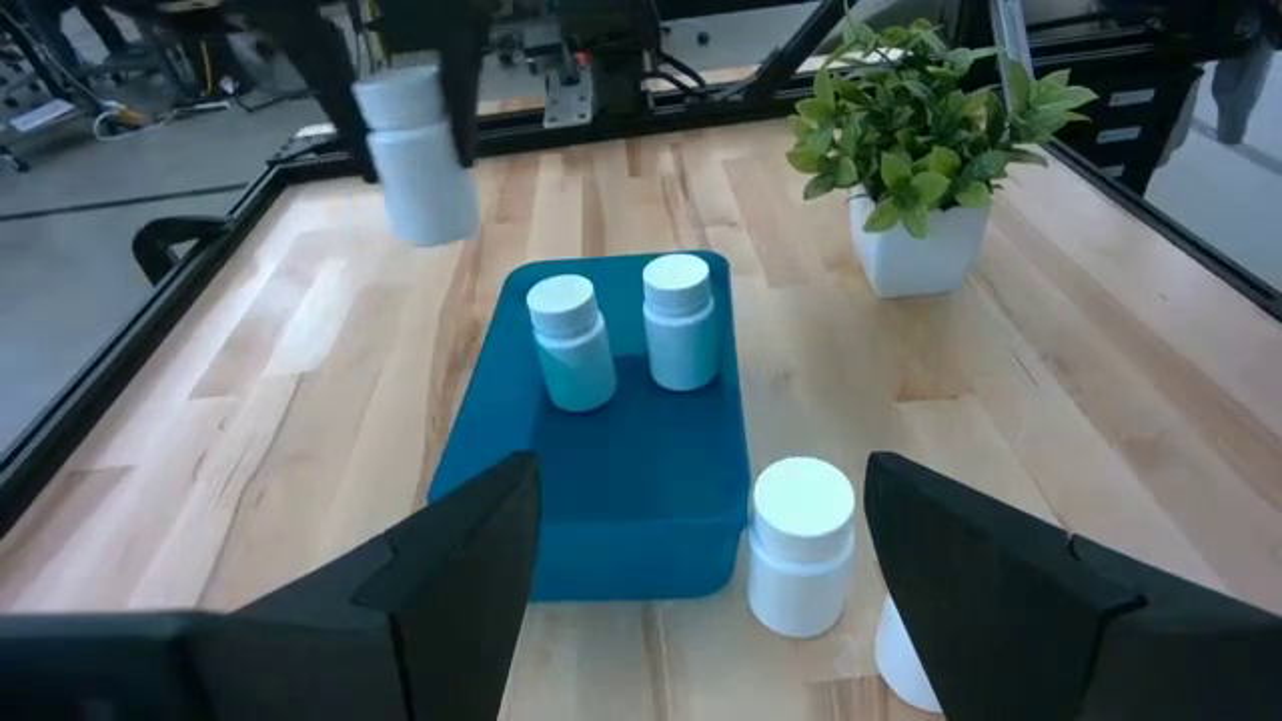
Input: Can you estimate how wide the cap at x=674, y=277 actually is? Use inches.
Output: Approx. 1.4 inches
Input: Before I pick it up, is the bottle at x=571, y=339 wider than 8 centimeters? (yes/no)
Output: No
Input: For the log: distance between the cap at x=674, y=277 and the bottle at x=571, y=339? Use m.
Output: Approx. 0.063 meters
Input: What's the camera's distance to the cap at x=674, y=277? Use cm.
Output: Approx. 34.2 centimeters
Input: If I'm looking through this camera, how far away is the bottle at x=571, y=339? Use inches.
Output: Approx. 13.4 inches
